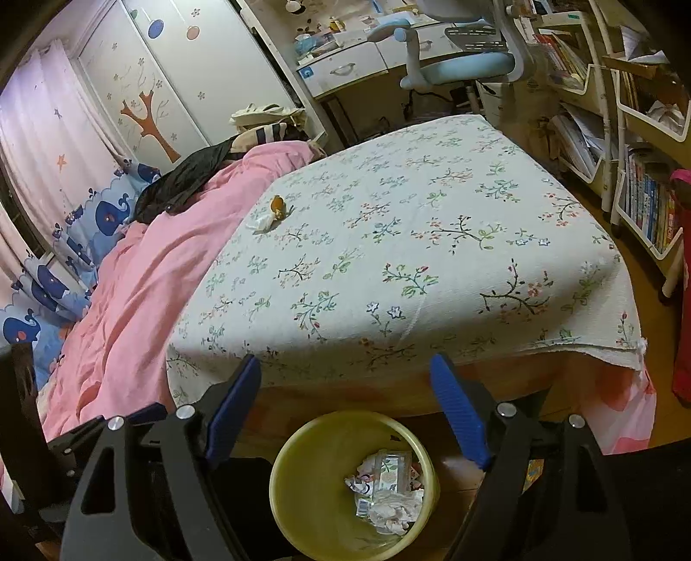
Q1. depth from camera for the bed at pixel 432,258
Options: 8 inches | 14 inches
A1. 8 inches

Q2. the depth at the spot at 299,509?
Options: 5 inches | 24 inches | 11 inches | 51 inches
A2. 11 inches

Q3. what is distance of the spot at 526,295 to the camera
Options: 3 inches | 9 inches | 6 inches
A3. 6 inches

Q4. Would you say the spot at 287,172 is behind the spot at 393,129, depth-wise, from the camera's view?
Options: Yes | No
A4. No

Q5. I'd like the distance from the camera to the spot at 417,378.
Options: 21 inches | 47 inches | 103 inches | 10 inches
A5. 10 inches

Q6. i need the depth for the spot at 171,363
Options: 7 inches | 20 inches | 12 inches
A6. 12 inches

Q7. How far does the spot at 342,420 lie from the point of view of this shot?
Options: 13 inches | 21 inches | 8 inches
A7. 13 inches

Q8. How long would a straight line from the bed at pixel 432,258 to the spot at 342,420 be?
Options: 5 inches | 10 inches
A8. 10 inches

